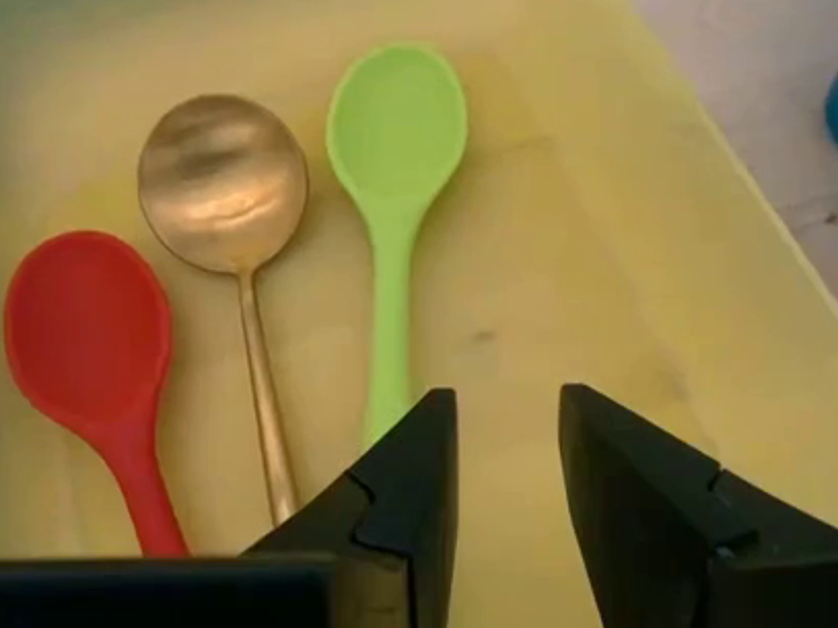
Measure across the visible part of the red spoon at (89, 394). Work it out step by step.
True span ~ 3.2 cm
Endpoints: (29, 399), (161, 390)
Span in the image = sqrt((161 - 29)**2 + (399 - 390)**2) = 132 px
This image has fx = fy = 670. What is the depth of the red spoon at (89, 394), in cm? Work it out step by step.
Depth = focal length * true span / span in the image = 670 * 3.2 / 132 = 16.2 cm
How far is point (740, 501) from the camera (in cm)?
6.6
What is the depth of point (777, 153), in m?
0.202
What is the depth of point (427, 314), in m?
0.190
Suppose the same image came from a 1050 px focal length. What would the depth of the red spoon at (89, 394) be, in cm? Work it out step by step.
Depth = focal length * true span / span in the image = 1050 * 3.2 / 132 = 25.5 cm
